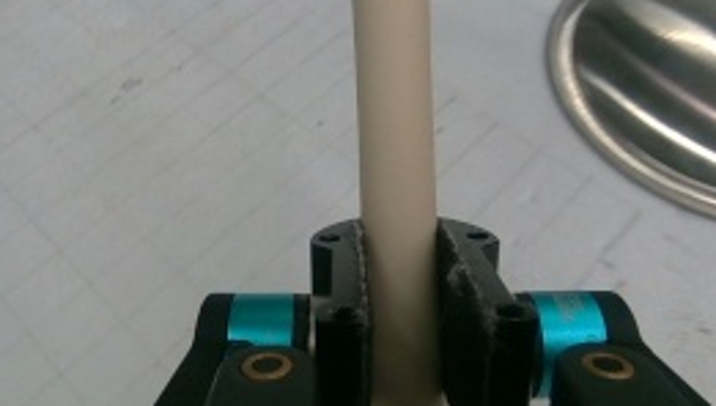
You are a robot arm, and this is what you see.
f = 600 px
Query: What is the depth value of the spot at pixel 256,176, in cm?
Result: 21.7cm.
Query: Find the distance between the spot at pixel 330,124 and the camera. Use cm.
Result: 22.9cm.
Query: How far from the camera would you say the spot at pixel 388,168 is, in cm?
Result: 9.6cm.
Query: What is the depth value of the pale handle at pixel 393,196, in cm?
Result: 9.7cm.
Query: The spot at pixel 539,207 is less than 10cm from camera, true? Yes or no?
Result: No.
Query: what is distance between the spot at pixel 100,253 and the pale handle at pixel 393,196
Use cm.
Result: 14.3cm.
